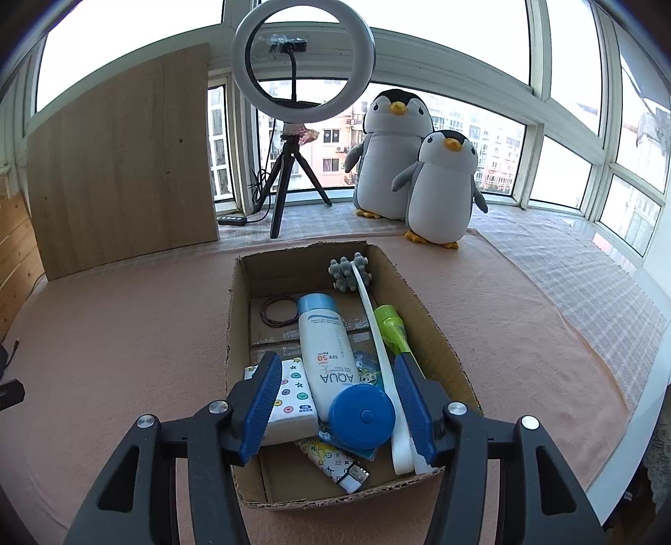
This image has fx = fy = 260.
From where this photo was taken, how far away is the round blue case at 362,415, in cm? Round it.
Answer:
About 17 centimeters.
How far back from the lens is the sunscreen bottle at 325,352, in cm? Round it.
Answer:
About 21 centimeters.
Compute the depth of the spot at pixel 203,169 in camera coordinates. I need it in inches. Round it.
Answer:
Estimated at 15 inches.
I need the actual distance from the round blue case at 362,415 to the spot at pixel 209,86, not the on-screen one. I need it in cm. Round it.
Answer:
That's roughly 62 centimeters.
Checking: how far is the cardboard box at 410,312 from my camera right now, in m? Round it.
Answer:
Maybe 0.24 meters.
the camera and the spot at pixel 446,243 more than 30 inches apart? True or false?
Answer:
false
